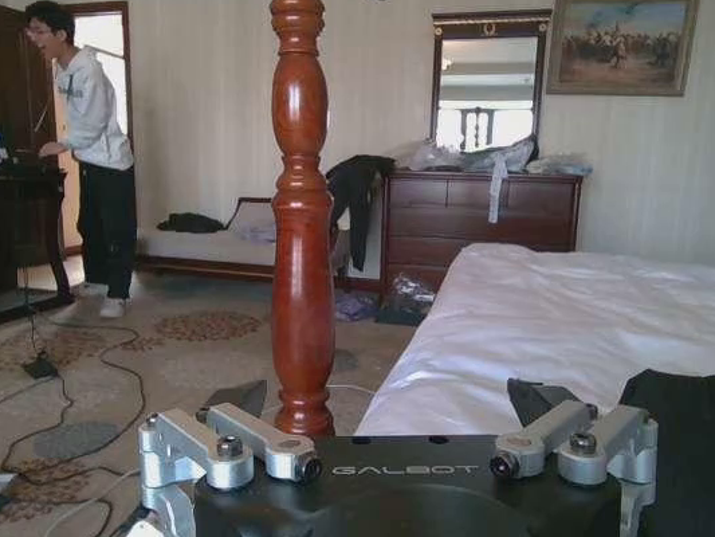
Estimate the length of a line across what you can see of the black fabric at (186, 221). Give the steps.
Real size ≈ 42.7 cm
Edge pixels: (166, 220), (223, 225)
Apparent size = √((223 − 166)² + (225 − 220)²) = 57 px
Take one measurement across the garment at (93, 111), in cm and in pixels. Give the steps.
Real size ≈ 27.8 cm
Edge pixels: (65, 120), (116, 105)
Apparent size = √((116 − 65)² + (120 − 105)²) = 53 px
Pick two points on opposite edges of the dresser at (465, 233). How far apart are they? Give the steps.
Real size ≈ 114.5 cm
Edge pixels: (382, 231), (575, 236)
Apparent size = √((575 − 382)² + (236 − 231)²) = 193 px
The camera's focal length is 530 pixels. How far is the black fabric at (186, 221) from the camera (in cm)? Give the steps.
Depth = focal length × real size / apparent size = 530 × 42.7 / 57 = 397.0 cm
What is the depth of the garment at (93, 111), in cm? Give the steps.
Depth = focal length × real size / apparent size = 530 × 27.8 / 53 = 278.0 cm
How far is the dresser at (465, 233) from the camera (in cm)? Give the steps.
Depth = focal length × real size / apparent size = 530 × 114.5 / 193 = 314.4 cm
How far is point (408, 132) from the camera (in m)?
3.65
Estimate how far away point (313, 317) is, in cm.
76.7
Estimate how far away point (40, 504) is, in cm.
135.0
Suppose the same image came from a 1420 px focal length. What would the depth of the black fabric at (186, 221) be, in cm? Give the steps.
Depth = focal length × real size / apparent size = 1420 × 42.7 / 57 = 1063.8 cm
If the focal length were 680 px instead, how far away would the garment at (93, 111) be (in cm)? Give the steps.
Depth = focal length × real size / apparent size = 680 × 27.8 / 53 = 356.7 cm
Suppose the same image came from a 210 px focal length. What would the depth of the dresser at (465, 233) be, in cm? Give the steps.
Depth = focal length × real size / apparent size = 210 × 114.5 / 193 = 124.6 cm
